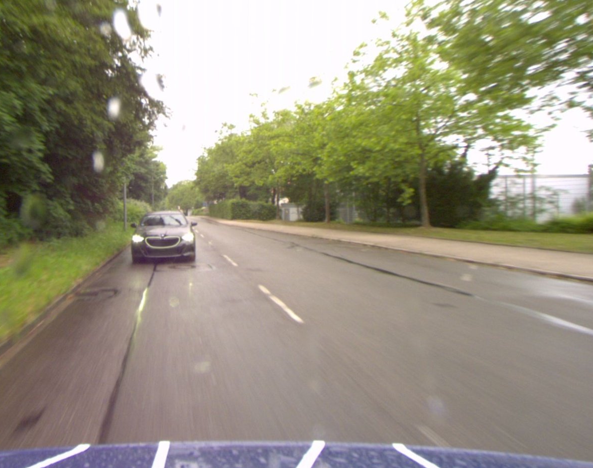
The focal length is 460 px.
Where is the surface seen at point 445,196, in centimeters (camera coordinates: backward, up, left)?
(-2734, 204, -725)

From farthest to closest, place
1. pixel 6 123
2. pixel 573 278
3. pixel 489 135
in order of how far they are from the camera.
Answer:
pixel 489 135 → pixel 573 278 → pixel 6 123

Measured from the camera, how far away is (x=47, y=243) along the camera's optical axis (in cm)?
1407

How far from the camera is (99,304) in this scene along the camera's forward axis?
7.56 meters

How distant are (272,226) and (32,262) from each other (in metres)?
27.5

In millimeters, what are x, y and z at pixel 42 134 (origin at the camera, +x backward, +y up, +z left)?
(-10358, 2548, 6463)

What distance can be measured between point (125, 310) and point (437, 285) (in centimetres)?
674

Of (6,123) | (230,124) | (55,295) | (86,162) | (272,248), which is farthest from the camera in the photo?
(230,124)

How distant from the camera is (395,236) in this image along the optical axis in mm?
24795

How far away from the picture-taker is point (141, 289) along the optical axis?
9007mm

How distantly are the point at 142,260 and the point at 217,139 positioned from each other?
56.5 meters

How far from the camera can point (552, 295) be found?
10.5 m

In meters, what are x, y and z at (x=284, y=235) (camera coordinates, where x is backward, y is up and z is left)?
(-29.41, -0.05, 1.05)

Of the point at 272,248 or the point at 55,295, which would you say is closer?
the point at 55,295

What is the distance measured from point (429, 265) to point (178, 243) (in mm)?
7092

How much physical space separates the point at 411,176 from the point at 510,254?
8000mm

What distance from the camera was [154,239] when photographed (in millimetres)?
12170

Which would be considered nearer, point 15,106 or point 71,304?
point 71,304

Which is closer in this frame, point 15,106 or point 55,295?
point 55,295

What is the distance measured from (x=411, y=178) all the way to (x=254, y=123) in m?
16.2

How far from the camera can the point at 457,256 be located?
17.0 m

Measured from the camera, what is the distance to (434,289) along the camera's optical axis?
10379mm

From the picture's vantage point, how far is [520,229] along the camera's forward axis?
2338 cm
